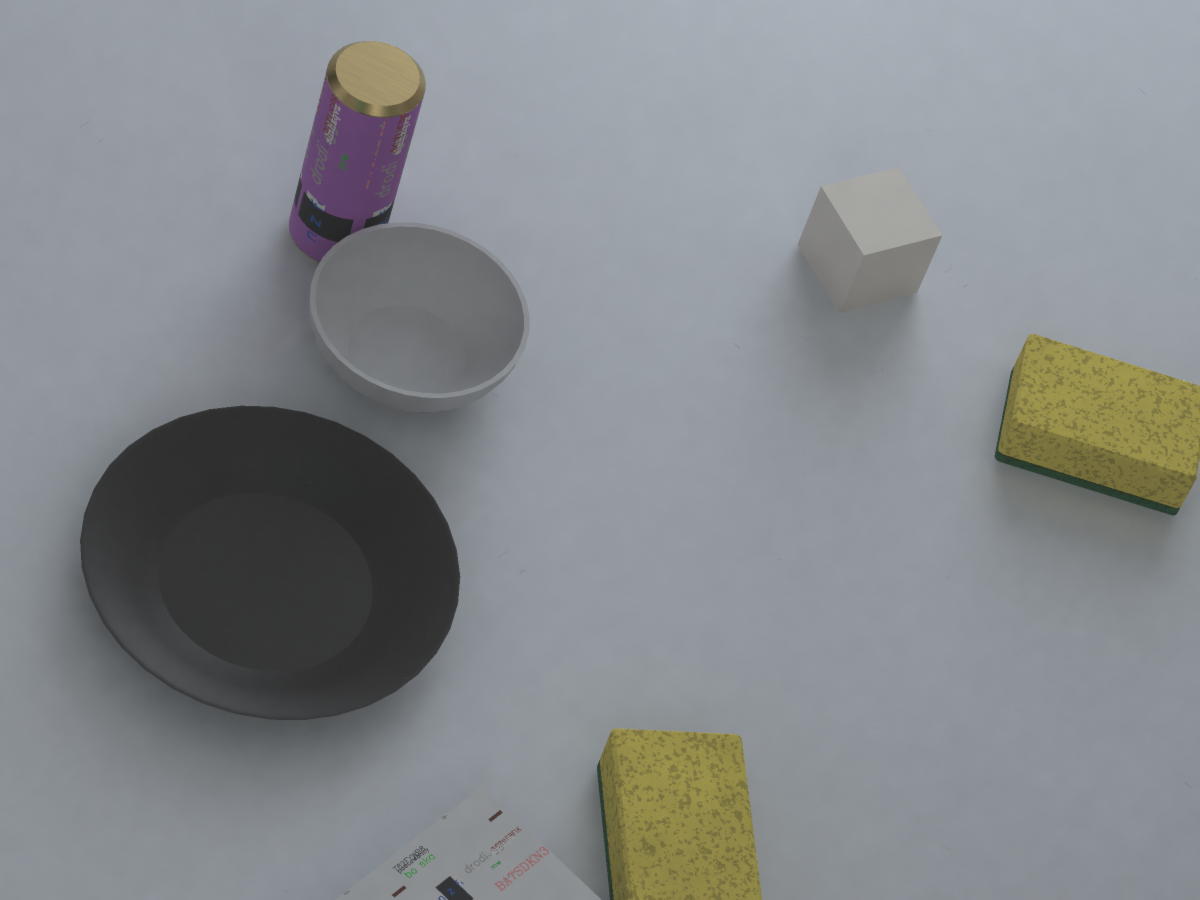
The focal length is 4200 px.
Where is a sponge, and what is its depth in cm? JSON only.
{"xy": [1101, 425], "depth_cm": 230.5}
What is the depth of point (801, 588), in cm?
223.7
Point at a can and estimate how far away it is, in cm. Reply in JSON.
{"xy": [356, 145], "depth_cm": 221.6}
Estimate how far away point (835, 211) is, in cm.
233.6
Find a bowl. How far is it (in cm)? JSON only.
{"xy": [417, 316], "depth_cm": 228.6}
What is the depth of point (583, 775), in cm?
213.4
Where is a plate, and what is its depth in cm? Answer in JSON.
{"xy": [270, 563], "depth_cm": 216.6}
